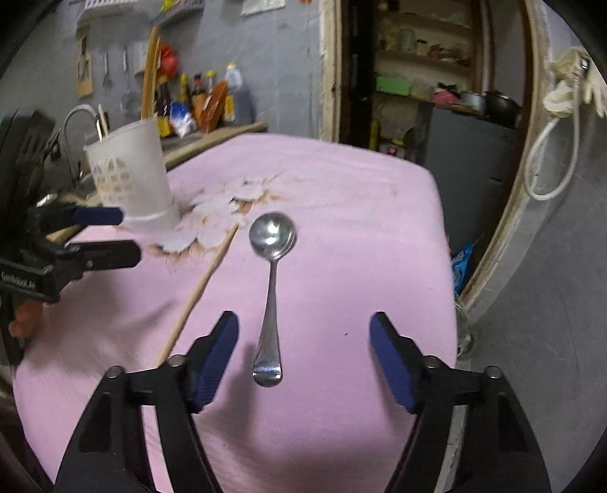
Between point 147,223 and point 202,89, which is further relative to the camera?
point 202,89

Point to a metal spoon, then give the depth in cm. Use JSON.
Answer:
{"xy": [270, 288], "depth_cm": 17.5}

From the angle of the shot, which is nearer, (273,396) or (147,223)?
(273,396)

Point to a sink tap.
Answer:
[80,108]

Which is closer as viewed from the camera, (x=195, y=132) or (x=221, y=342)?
(x=221, y=342)

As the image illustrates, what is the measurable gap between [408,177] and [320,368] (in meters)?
0.34

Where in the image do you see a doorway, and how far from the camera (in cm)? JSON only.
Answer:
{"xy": [429, 76], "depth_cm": 122.8}

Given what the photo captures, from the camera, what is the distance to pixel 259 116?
75.4cm

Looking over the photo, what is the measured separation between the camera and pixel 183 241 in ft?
0.72

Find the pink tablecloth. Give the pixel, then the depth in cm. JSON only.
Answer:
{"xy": [342, 212], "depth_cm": 25.2}

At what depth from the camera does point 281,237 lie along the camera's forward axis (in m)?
0.20

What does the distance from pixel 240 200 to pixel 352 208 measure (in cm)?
13.7

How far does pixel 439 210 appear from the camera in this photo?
0.891 ft

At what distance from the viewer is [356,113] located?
4.143ft

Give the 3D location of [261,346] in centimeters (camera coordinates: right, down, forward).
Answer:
(-2.5, 5.9, 13.7)

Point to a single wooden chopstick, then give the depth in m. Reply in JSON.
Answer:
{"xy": [201, 288], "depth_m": 0.175}

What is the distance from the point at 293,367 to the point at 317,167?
1.023 ft

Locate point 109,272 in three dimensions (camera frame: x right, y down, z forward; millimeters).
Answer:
(-202, 20, 184)

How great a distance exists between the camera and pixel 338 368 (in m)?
0.12

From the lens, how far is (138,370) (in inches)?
4.50

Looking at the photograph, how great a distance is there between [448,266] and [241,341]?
0.18m

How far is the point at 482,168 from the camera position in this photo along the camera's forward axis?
2.572 ft
